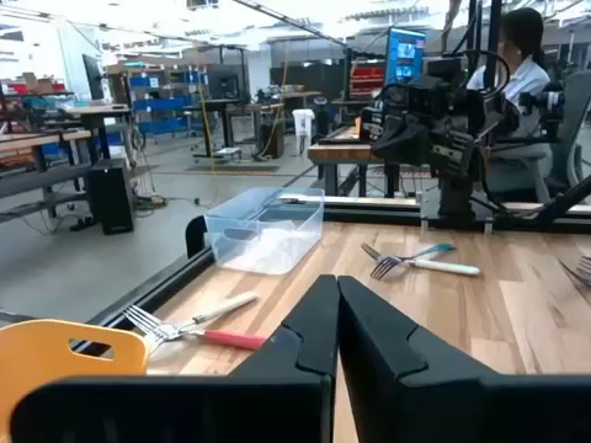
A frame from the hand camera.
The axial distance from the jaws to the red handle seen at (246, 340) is 250 millimetres.
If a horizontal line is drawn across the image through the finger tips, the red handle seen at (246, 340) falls below it.
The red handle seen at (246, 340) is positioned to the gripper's left.
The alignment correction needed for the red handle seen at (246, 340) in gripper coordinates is 69 millimetres to the left and 198 millimetres down.
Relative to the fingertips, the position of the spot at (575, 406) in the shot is lower.
